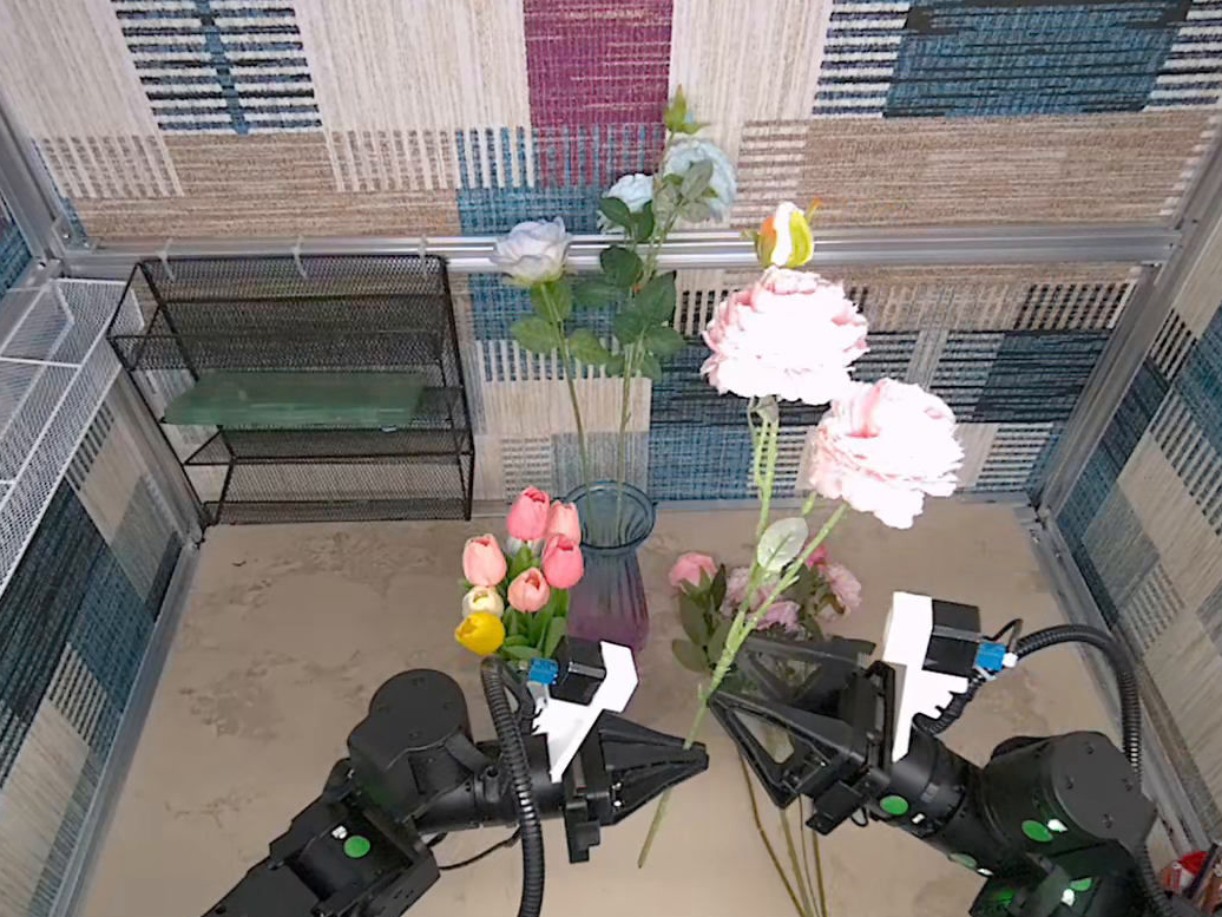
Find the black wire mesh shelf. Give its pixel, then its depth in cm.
(286, 385), 107.8 cm
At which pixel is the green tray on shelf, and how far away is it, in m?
(253, 398), 0.994 m
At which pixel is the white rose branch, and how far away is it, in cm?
(610, 299), 89.8 cm
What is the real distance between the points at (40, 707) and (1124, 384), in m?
1.288
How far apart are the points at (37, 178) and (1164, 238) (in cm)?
116.7
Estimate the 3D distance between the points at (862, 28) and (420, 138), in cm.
42.4
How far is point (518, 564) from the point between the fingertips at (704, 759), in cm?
24.9
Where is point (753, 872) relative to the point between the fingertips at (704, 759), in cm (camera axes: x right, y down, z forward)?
8.8, 17.1, 29.9
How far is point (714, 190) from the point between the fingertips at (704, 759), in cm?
54.3
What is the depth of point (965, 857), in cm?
53.4
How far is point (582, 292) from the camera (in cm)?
90.0
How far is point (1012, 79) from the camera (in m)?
0.849
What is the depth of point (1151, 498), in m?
1.054
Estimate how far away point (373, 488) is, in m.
1.249
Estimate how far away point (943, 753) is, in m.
0.533
